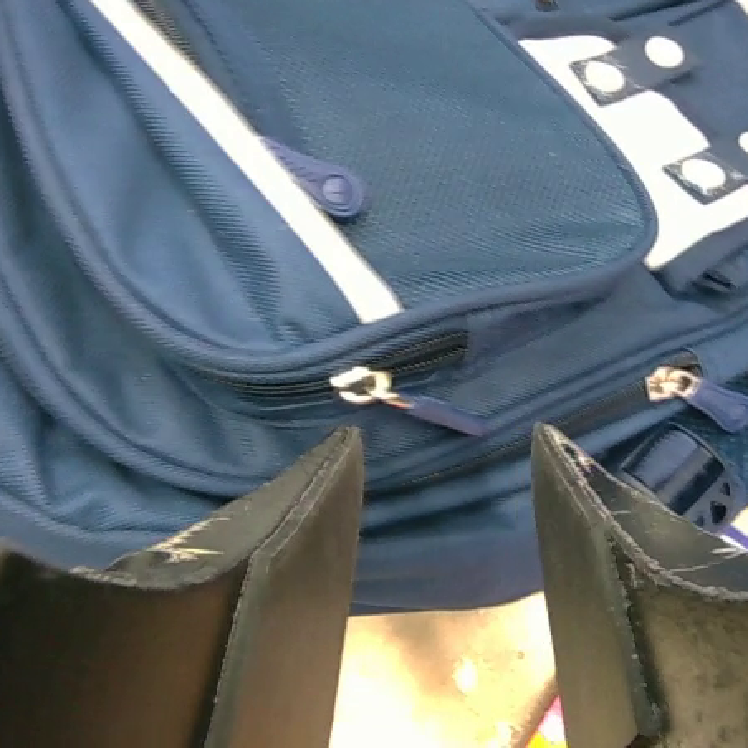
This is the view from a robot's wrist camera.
I need to move sideways to line up with the bag at (245, 206), and the move is 4.7 cm left.
